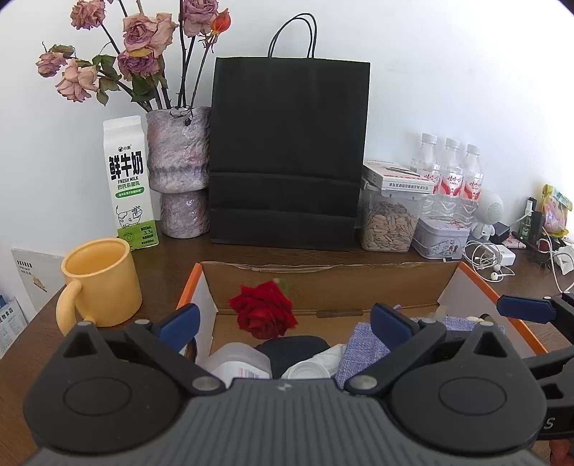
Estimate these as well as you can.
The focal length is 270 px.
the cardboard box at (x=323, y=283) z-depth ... 11.5in
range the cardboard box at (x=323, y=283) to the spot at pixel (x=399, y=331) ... 7.5in
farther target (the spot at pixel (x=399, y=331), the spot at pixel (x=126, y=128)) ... The spot at pixel (x=126, y=128)
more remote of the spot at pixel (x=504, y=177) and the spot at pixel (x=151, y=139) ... The spot at pixel (x=504, y=177)
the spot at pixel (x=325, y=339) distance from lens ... 10.9in
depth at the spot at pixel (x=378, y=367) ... 2.5in
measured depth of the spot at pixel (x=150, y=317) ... 11.3in
